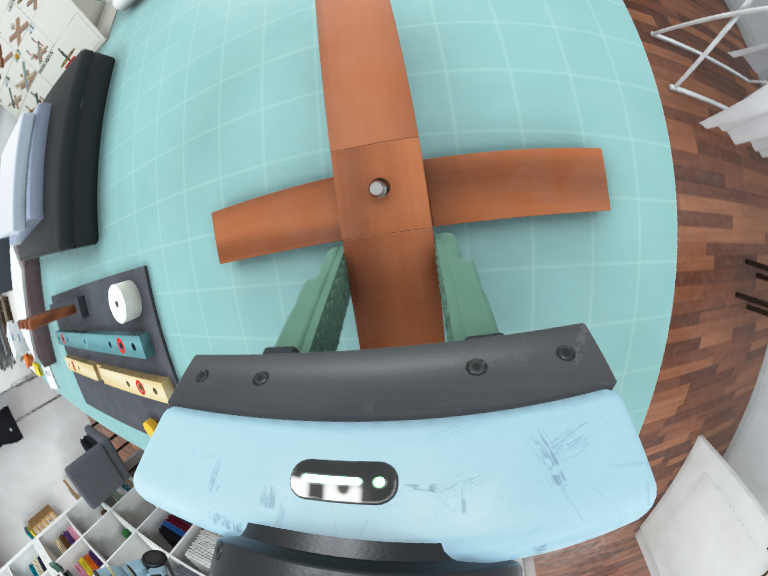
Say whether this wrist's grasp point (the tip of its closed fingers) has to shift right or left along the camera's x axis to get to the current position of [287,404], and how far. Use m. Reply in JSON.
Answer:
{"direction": "left", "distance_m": 0.025}

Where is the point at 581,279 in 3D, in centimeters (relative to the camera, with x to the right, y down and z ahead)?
(14.9, -0.6, 18.8)

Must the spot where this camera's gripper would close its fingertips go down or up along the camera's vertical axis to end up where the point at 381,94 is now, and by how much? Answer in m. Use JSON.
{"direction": "up", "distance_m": 0.080}

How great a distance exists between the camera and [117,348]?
0.283 m

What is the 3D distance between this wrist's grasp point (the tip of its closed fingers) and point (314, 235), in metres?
0.072

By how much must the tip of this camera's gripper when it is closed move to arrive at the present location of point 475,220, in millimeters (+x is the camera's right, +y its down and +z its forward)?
(53, -26, 24)

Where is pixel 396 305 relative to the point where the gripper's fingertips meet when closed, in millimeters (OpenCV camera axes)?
(2, 25, -8)

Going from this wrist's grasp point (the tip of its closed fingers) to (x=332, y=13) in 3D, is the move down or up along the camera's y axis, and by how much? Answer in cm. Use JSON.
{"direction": "up", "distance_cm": 14.3}

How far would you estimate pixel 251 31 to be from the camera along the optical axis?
185mm

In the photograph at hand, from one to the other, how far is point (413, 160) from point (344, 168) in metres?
0.033

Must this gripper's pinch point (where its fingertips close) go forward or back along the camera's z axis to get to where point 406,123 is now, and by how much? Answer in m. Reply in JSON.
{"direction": "back", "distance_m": 0.025}

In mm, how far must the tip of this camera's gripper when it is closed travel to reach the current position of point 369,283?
20

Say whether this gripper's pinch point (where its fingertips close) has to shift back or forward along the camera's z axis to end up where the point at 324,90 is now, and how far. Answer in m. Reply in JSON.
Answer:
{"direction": "back", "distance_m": 0.024}

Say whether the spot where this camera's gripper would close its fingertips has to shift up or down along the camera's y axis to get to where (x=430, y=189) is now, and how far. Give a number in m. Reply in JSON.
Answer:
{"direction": "up", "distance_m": 0.046}

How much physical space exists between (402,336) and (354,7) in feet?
0.624

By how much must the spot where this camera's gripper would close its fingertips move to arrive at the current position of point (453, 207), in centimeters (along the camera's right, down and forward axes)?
(3.9, -3.4, 2.5)

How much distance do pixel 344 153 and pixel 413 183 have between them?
3.7 cm

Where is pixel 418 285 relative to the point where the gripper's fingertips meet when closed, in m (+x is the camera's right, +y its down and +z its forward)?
(0.012, 0.015, -0.011)

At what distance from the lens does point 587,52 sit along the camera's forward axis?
14.3 cm

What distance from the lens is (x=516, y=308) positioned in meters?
0.203
